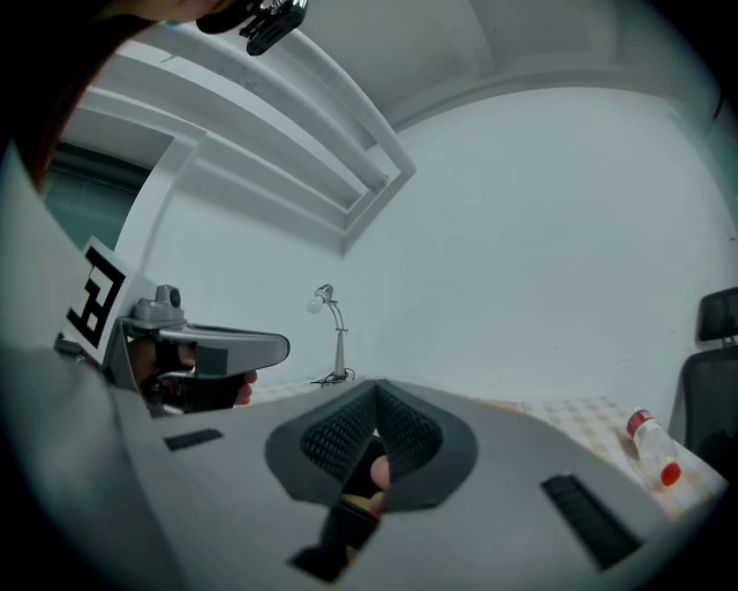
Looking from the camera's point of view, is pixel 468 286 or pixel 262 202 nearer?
pixel 468 286

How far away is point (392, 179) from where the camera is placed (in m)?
0.96

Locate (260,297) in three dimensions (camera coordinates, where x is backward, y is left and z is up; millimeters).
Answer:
(-675, 497, -12)

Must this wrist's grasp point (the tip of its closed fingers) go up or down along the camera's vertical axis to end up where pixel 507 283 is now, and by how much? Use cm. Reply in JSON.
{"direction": "up", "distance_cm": 9.3}

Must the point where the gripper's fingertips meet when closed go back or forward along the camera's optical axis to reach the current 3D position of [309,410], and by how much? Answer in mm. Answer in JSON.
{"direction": "back", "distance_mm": 47}

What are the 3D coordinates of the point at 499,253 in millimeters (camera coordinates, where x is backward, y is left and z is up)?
(-564, -474, 155)

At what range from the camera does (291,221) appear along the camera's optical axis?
2.716 feet

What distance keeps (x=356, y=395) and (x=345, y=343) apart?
0.91 metres

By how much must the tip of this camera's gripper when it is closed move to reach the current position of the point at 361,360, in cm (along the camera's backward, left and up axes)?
(-75.5, 5.9, -29.0)

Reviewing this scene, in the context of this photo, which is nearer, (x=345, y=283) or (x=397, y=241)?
(x=397, y=241)

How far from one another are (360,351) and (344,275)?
1.524ft

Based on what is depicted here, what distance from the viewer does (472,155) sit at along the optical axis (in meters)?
0.67

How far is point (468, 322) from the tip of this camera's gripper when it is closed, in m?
0.61

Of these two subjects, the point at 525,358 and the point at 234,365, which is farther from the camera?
the point at 525,358

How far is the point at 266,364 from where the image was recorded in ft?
0.40

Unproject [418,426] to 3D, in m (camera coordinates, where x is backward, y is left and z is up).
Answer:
(-0.061, -0.018, -0.055)

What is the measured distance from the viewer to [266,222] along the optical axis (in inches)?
28.42

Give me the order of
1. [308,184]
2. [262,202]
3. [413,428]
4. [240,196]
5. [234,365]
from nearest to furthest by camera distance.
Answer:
[413,428], [234,365], [240,196], [262,202], [308,184]

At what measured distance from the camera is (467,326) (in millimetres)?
599

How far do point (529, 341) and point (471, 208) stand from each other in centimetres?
57.6

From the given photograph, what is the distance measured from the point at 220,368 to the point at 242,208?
0.85 m

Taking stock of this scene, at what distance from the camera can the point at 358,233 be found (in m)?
1.05

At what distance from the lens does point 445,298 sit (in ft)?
2.19

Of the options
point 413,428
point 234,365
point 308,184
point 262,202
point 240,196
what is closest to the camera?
point 413,428

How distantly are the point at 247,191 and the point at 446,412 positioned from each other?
1.01 metres

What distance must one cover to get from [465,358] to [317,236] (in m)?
0.96

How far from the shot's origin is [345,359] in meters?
0.93
